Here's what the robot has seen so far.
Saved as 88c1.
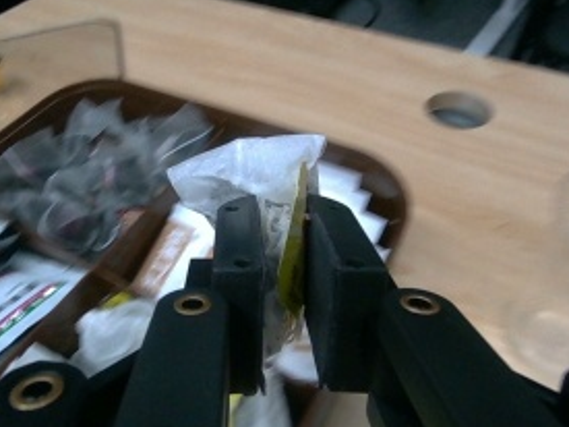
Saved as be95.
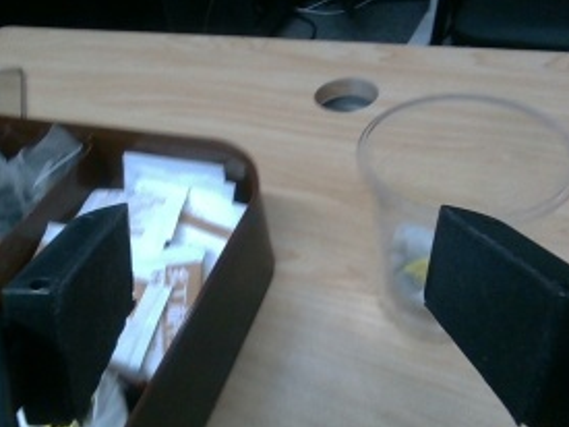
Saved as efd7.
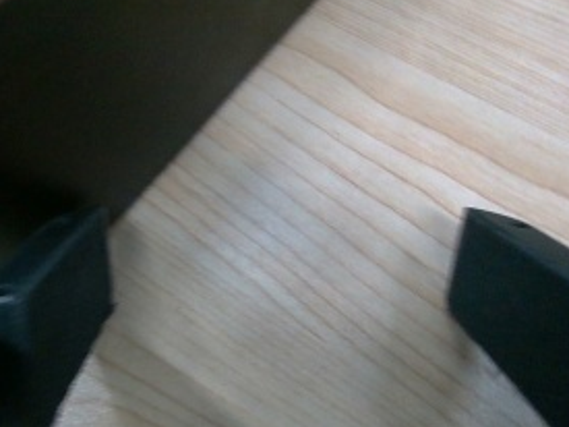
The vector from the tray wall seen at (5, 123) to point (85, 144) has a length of 0.8 in.
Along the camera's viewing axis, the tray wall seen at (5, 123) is 2.5 in out.
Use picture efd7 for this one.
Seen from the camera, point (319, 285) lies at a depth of 4.1 in.
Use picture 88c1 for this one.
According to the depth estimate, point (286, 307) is 3.8 in from the camera.
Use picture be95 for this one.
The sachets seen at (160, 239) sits 9.2 in from the camera.
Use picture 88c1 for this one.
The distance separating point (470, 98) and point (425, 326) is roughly 14.3 in.
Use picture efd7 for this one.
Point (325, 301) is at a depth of 4.1 in.
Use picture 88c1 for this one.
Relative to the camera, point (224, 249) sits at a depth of 3.2 in.
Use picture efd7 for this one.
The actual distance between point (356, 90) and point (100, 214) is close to 3.3 in.
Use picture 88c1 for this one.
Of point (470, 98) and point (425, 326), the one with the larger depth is point (470, 98).
